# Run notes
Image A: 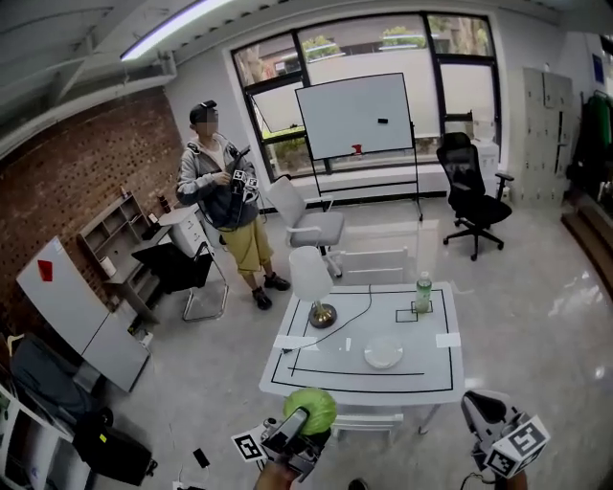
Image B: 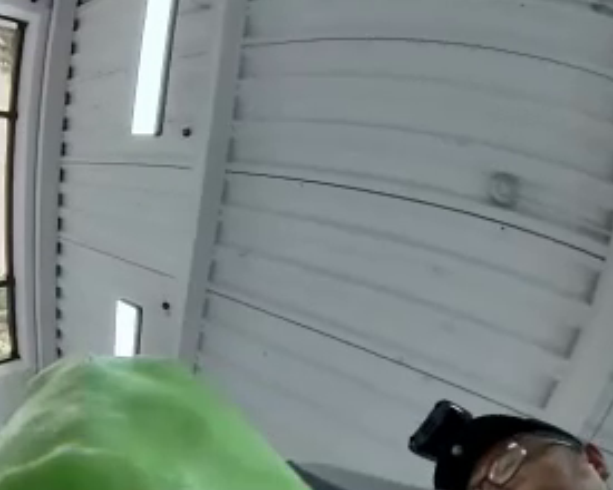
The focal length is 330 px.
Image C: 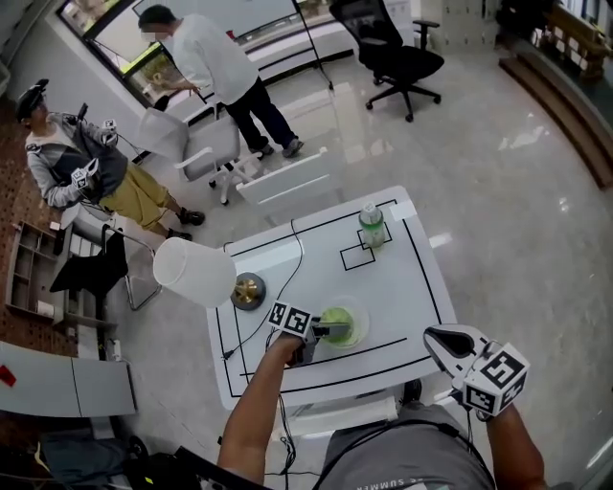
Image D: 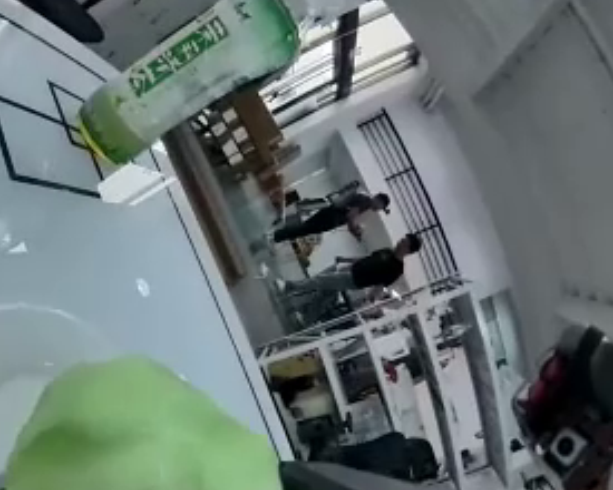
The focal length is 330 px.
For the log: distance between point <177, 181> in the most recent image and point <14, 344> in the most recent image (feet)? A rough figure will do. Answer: 1ft
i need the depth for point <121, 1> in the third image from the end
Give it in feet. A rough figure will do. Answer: 7ft
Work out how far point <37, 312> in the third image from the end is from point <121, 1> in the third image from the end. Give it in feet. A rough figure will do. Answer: 10ft
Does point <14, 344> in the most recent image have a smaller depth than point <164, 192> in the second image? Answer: Yes
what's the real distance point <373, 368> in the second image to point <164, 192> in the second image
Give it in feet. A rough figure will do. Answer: 5ft
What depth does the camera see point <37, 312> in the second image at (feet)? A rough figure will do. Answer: 8ft
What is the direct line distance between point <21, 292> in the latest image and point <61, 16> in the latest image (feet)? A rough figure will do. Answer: 5ft
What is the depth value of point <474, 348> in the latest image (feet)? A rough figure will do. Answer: 10ft
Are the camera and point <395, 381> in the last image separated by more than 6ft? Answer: Yes
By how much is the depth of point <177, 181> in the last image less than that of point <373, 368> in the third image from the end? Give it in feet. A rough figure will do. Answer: 4ft
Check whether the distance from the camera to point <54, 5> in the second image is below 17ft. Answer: Yes
